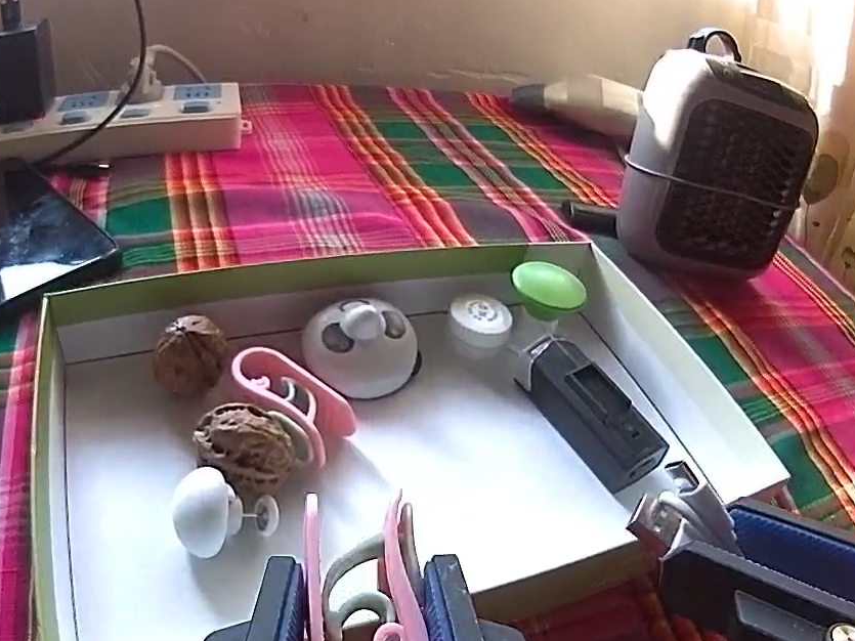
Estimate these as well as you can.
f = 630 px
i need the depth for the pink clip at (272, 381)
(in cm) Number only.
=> 22.2
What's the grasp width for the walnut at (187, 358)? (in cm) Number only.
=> 2.8
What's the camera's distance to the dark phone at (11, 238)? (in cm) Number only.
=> 27.5
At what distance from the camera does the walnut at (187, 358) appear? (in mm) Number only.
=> 208
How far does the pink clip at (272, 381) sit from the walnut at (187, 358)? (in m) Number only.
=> 0.032
